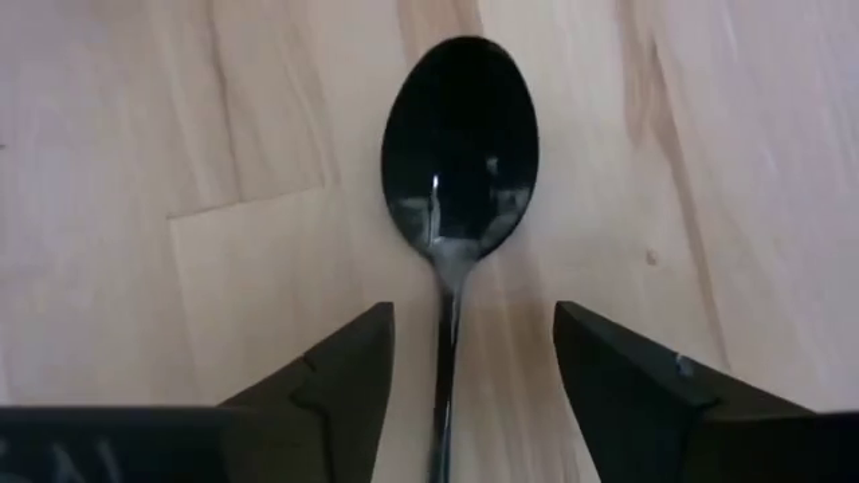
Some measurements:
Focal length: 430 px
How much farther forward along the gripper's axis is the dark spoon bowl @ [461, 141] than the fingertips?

1.0 cm

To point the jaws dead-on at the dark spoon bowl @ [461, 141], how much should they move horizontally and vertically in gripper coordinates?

0.3 cm left, then 4.2 cm up

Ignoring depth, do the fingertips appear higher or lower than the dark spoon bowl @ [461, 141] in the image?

lower

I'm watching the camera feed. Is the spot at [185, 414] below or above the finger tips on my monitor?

below

